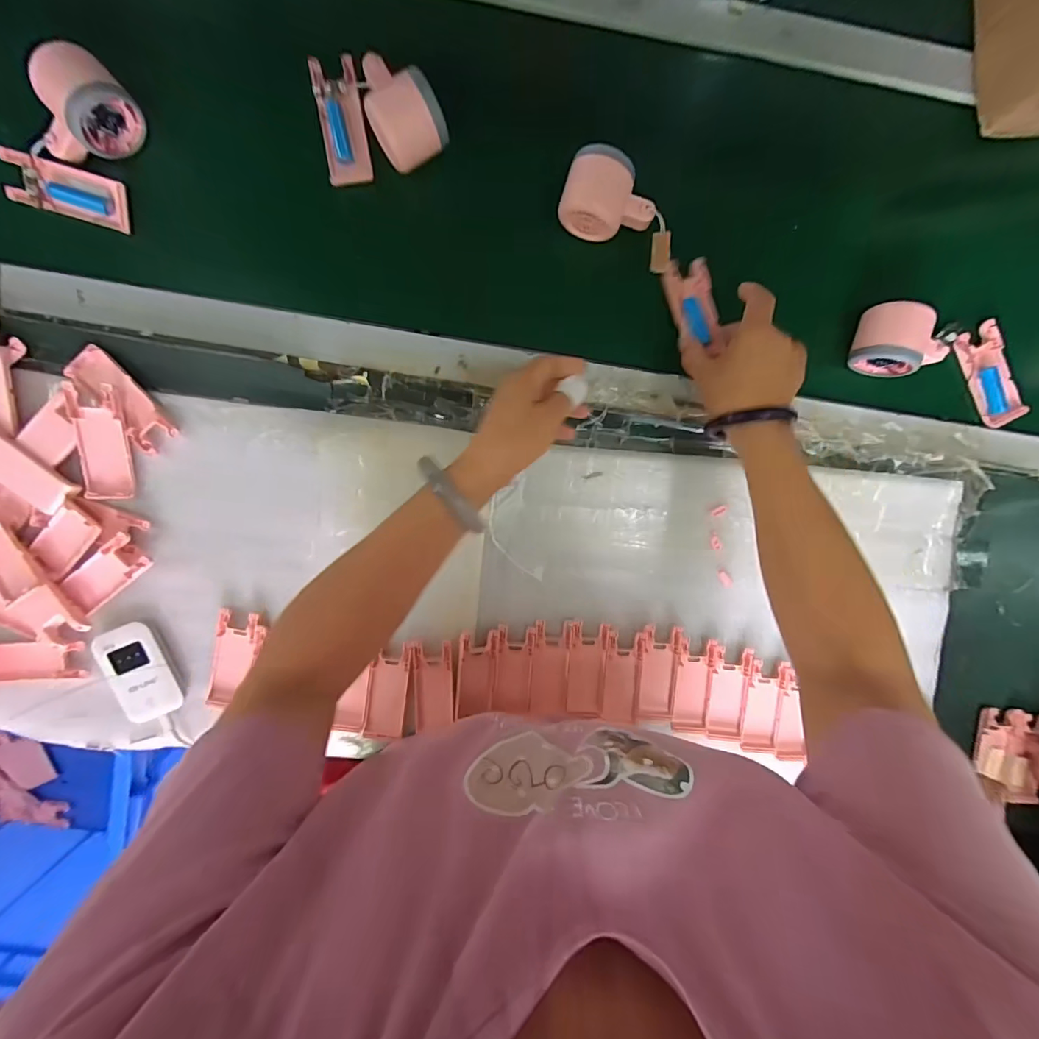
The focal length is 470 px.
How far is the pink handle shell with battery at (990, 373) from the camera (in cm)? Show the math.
Edge pixels: (968, 332), (1006, 425)
True span: about 10.5 cm
Span in the image = sqrt((1006 - 968)^2 + (425 - 332)^2) = 100 px
Depth = focal length * true span / span in the image = 470 * 10.5 / 100 = 49.4 cm
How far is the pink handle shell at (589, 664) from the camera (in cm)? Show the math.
Edge pixels: (579, 623), (571, 714)
True span: about 9.8 cm
Span in the image = sqrt((579 - 571)^2 + (714 - 623)^2) = 91 px
Depth = focal length * true span / span in the image = 470 * 9.8 / 91 = 50.6 cm
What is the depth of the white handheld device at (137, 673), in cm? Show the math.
Edge pixels: (115, 629), (162, 718)
True span: about 10.1 cm
Span in the image = sqrt((162 - 115)^2 + (718 - 629)^2) = 101 px
Depth = focal length * true span / span in the image = 470 * 10.1 / 101 = 47.0 cm
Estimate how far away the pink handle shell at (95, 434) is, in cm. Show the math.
Edge pixels: (78, 383), (103, 501)
True span: about 11.2 cm
Span in the image = sqrt((103 - 78)^2 + (501 - 383)^2) = 121 px
Depth = focal length * true span / span in the image = 470 * 11.2 / 121 = 43.5 cm
